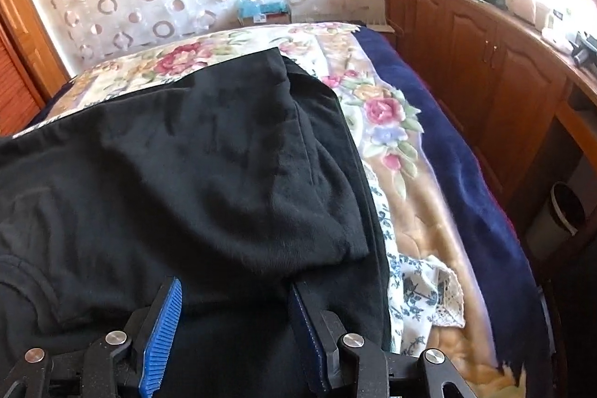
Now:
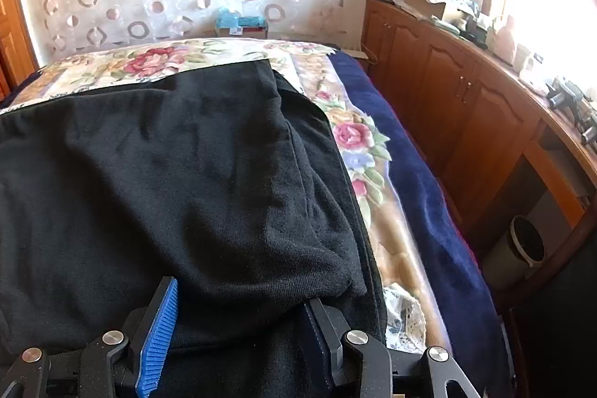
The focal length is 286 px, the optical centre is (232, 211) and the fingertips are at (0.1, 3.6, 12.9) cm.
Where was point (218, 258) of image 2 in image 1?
[230, 222]
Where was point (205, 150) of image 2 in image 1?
[222, 135]
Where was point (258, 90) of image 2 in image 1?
[268, 77]
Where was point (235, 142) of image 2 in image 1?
[248, 125]
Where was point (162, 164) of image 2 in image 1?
[185, 152]
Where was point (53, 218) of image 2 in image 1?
[94, 208]
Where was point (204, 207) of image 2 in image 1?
[221, 181]
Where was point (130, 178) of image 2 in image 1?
[157, 166]
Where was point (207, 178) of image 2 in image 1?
[223, 158]
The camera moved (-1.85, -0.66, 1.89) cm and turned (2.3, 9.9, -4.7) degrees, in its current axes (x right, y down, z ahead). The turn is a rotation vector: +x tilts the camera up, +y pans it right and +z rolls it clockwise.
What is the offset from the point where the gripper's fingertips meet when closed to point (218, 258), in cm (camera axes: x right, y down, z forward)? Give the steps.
Same point in image 1: (230, 222)
Lens distortion: small
Without the rotation = (230, 222) rotated by (-2.3, -9.9, 4.7) degrees = (179, 232)
Disparity in x = 179 − 218 = -39 px
Pixels from centre = 179 − 232 = -53 px
Depth = (focal length × move right − pixels from centre × move ahead) / disparity = (286 × (-1.85) − (-53) × 1.89) / (-39) = (-529.1 − (-100.17)) / (-39) = -428.93 / (-39) = 11.0 cm
Right of the camera = (x − centre x) × depth / focal length = (218 − 232) × 11.0 / 286 = -0.5 cm
Down from the camera = (y − centre y) × depth / focal length = (258 − 211) × 11.0 / 286 = 1.8 cm
From the fingertips = (right, down, depth) − fingertips = (-0.5, 1.8, 11.0) − (0.1, 3.6, 12.9) = (-0.6, -1.8, -1.9) cm
Would the fingertips close on that exact spot? no
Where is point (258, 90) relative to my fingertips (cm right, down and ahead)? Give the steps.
Same point in image 1: (268, 77)
Lens distortion: too large to triangulate
Depth ≈ 20.4 cm
Right of the camera ≈ 1.9 cm
Down from the camera ≈ -9.2 cm
From the fingertips = (right, down, depth) − fingertips = (1.9, -9.2, 20.4) − (0.1, 3.6, 12.9) = (1.8, -12.8, 7.5) cm
Would the fingertips close on that exact spot? no
